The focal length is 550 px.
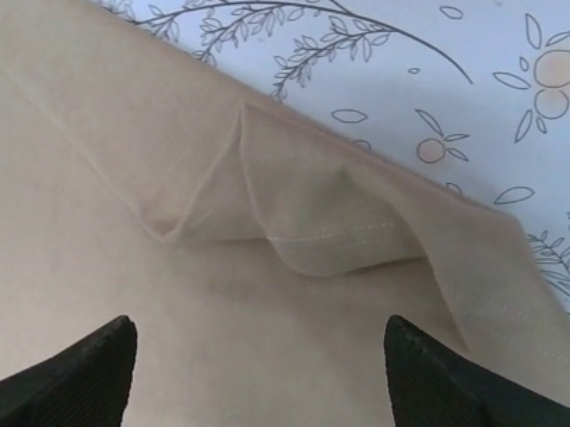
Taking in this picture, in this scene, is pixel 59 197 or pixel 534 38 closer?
pixel 534 38

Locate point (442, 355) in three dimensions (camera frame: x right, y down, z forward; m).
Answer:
(0.032, 0.029, 0.111)

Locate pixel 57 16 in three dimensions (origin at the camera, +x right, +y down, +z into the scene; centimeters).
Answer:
(-8.4, -7.3, 20.4)

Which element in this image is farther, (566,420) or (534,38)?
(534,38)

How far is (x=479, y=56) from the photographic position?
173 mm

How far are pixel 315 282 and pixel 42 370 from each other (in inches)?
4.38

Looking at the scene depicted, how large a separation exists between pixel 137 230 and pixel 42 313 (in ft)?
0.195

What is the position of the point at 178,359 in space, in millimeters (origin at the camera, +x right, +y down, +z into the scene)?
(-42, 58, 211)

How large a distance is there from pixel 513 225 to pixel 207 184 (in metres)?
0.091

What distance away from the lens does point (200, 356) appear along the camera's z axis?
20.9 cm

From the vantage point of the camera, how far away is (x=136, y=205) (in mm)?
206

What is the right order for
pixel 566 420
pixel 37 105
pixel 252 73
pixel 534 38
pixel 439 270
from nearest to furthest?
pixel 566 420 → pixel 439 270 → pixel 534 38 → pixel 252 73 → pixel 37 105

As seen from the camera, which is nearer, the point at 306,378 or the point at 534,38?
the point at 534,38

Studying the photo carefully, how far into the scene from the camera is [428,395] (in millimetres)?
107

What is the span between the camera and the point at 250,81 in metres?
0.190

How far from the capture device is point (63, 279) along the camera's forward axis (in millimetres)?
218

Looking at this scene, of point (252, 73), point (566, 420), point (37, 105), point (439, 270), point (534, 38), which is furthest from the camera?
point (37, 105)

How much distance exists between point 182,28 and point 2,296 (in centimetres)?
13.5

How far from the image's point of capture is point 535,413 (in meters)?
0.081

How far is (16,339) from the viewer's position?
22.8 cm

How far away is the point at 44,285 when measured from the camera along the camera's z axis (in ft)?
0.726

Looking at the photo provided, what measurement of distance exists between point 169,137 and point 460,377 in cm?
13.8

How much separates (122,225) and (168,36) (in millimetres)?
71
